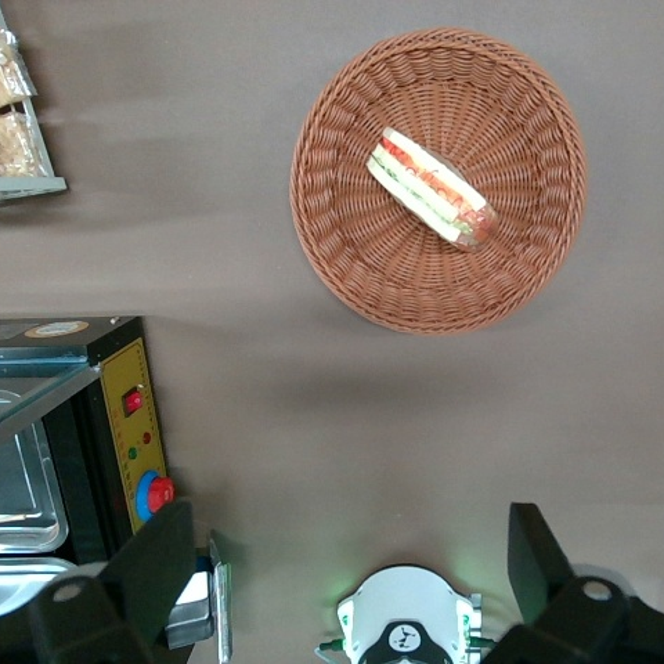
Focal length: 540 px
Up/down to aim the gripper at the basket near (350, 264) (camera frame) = up
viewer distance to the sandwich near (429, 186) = 49.0 centimeters
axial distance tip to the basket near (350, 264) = 44.1 centimeters
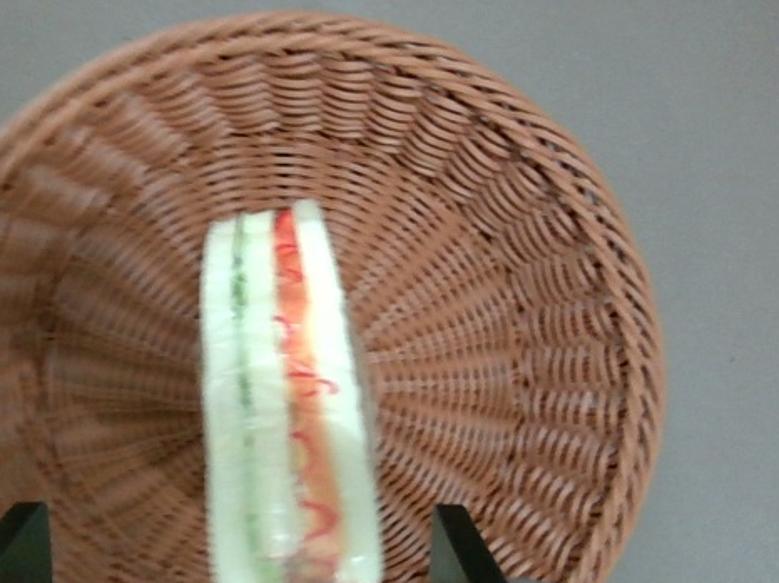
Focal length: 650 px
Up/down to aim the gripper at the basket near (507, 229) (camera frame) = up
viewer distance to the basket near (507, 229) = 27.6 centimeters
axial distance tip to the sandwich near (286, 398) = 4.0 centimeters
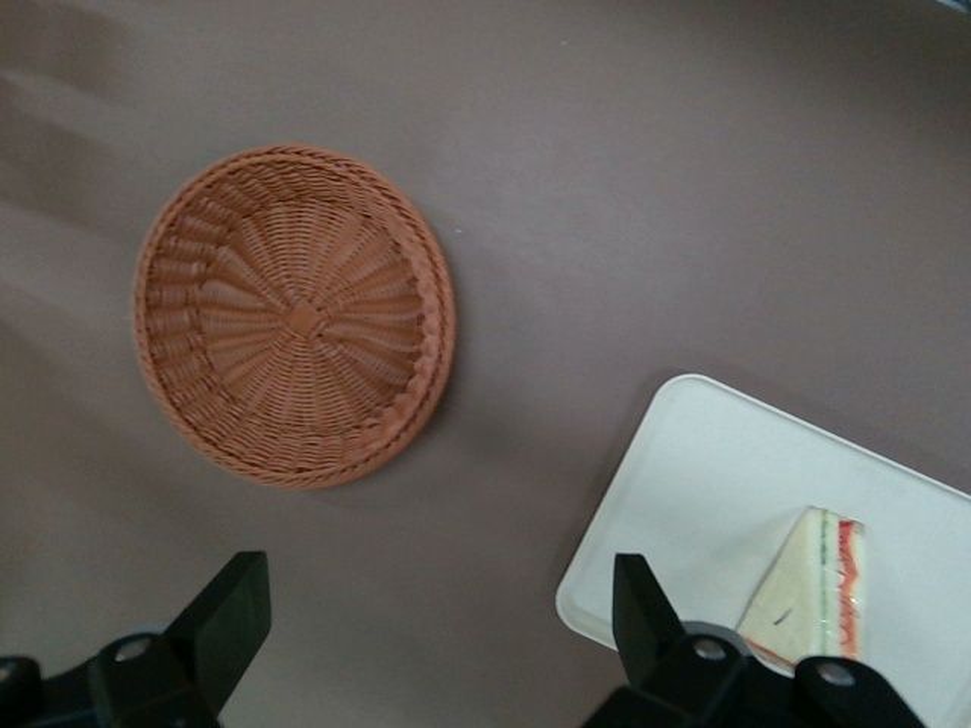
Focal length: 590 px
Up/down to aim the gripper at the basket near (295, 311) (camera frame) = up
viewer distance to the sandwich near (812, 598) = 48.4 centimeters
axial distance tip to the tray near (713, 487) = 35.1 centimeters
